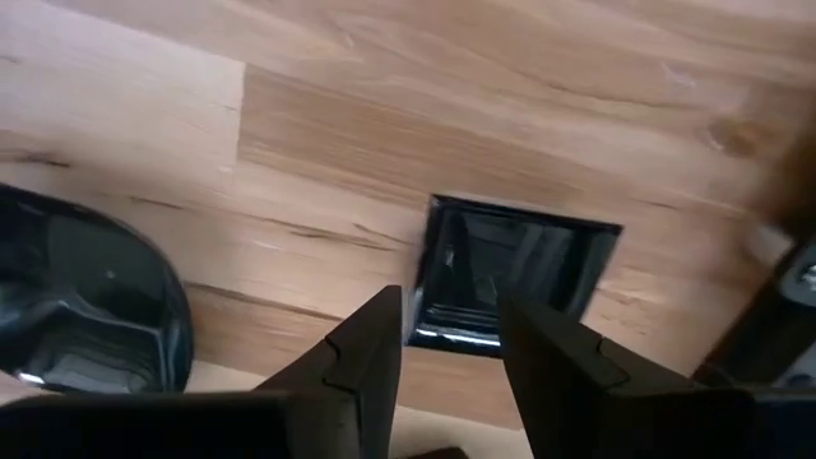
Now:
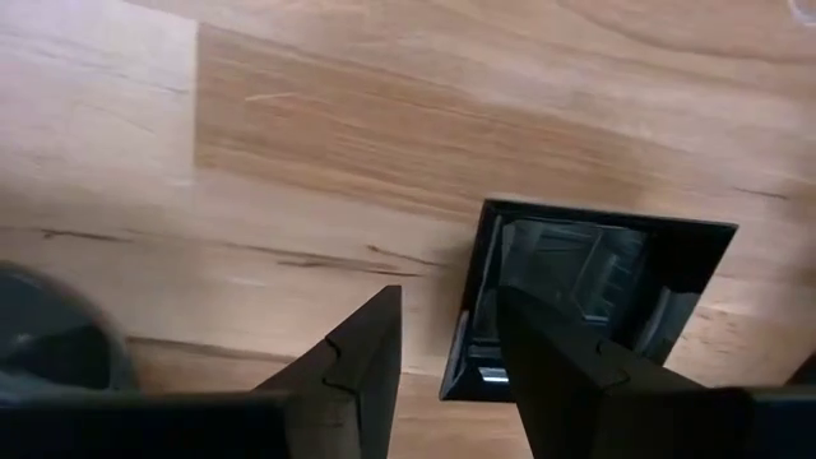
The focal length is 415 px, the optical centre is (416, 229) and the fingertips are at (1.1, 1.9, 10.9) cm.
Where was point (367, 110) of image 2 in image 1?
[357, 127]
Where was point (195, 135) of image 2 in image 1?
[239, 138]
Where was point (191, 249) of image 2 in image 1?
[229, 218]
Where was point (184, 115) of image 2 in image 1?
[232, 124]
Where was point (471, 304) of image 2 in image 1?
[427, 276]
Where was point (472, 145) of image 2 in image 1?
[430, 156]
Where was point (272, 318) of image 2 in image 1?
[283, 274]
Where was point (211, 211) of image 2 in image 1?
[245, 191]
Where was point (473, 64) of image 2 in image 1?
[433, 99]
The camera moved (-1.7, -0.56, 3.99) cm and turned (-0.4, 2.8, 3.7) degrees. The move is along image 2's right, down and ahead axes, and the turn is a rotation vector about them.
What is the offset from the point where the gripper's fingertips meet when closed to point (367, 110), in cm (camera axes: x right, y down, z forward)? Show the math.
In image 1: (357, 127)
Lens distortion: small
With the camera's turn undone = (357, 127) rotated by (0.4, -2.8, -3.7) degrees = (329, 128)
Shift in x = 329 − 367 = -38 px
Pixels from centre = 329 − 416 = -87 px
Depth = (focal length × move right − pixels from centre × move ahead) ÷ shift = (415 × (-1.7) − (-87) × 3.99) ÷ (-38) = (-705.5 − (-347.13)) ÷ (-38) = -358.37 ÷ (-38) = 9.4 cm
Right of the camera = (x − centre x) × depth ÷ focal length = (367 − 416) × 9.4 ÷ 415 = -1.1 cm
Down from the camera = (y − centre y) × depth ÷ focal length = (110 − 229) × 9.4 ÷ 415 = -2.7 cm
Offset = (right, down, depth) − fingertips = (-1.1, -2.7, 9.4) − (1.1, 1.9, 10.9) = (-2.2, -4.6, -1.5) cm
If I closed now, would that point be between the fingertips? no
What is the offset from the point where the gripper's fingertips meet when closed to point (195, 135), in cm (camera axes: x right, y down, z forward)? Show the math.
In image 1: (239, 138)
Lens distortion: small, but the point shifts too little to triangulate reliably
Depth by eye ≈ 9.6 cm
Right of the camera = (x − centre x) × depth ÷ focal length = (195 − 416) × 9.6 ÷ 415 = -5.1 cm
Down from the camera = (y − centre y) × depth ÷ focal length = (135 − 229) × 9.6 ÷ 415 = -2.2 cm
Offset = (right, down, depth) − fingertips = (-5.1, -2.2, 9.6) − (1.1, 1.9, 10.9) = (-6.2, -4.1, -1.3) cm
If I closed now, would that point be between the fingertips? no
